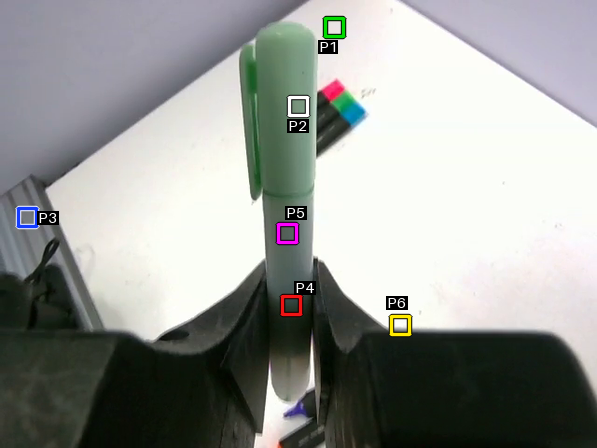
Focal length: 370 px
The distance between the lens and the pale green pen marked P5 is 10.2 centimeters.
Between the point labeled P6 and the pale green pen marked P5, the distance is 37.9 centimeters.
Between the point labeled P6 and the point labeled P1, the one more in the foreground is the point labeled P6.
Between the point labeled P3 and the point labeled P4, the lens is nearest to the point labeled P4.
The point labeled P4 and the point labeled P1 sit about 65.2 centimeters from each other.
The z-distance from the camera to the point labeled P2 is 8.7 centimeters.
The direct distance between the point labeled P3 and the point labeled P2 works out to 70.7 centimeters.
